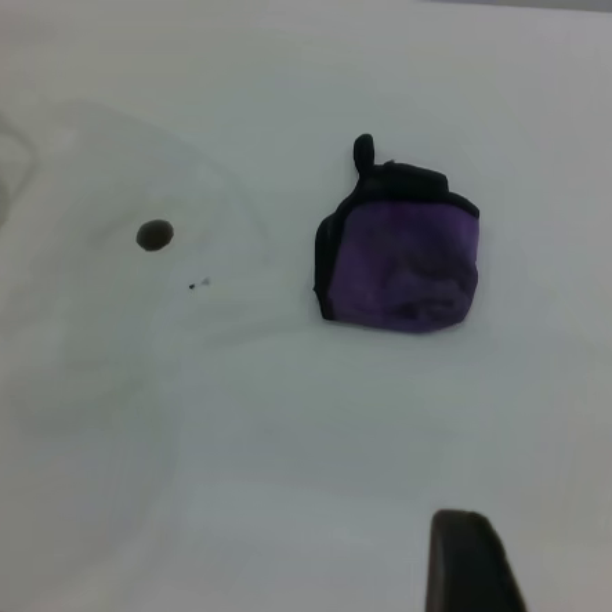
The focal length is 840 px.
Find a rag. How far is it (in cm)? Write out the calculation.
Location: (402, 261)
Opposite edges: (321, 224), (477, 248)
Apparent size = sqrt((477 - 321)^2 + (248 - 224)^2) = 158 px
Actual size: about 11.1 cm
Distance from the camera = focal length * actual size / apparent size = 840 * 11.1 / 158 = 59.0 cm
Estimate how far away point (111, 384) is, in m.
0.563
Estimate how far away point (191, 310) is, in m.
0.591
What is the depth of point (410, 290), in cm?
55.5
